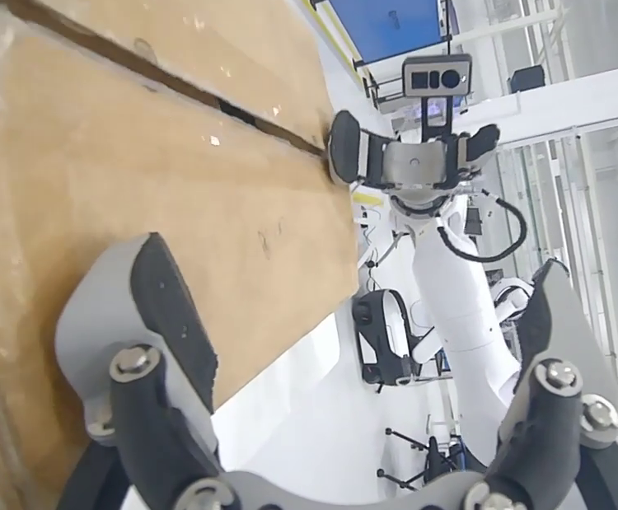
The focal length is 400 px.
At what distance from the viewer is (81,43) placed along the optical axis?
0.393 ft

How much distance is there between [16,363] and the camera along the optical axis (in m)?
0.09

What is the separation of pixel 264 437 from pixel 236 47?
45.7 centimetres

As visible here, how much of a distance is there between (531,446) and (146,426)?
0.07m

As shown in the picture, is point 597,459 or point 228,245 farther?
point 228,245

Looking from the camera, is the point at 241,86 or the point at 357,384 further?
the point at 357,384

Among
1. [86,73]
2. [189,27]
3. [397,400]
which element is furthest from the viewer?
[397,400]

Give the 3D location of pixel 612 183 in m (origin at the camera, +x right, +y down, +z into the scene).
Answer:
(5.023, -1.189, 5.953)

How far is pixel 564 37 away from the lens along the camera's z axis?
5.75 metres

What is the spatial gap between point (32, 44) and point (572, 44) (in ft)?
25.65

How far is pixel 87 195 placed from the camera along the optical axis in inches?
4.05

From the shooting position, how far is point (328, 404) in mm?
2358

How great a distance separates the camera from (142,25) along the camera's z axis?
0.14 m

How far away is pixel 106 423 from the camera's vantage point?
81 mm

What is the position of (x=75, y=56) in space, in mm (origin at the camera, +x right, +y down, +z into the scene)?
(-67, -57, 115)

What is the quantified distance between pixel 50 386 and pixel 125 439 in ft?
0.12

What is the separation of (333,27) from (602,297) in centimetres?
622.3

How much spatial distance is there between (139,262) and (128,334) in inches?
0.71

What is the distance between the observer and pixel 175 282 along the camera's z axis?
10.1 cm

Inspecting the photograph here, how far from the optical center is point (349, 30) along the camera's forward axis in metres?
3.61

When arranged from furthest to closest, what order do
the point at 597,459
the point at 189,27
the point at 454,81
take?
the point at 454,81, the point at 189,27, the point at 597,459

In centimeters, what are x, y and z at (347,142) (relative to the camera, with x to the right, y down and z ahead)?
(3.2, -9.4, 32.5)

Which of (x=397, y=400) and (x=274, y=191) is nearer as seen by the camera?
(x=274, y=191)
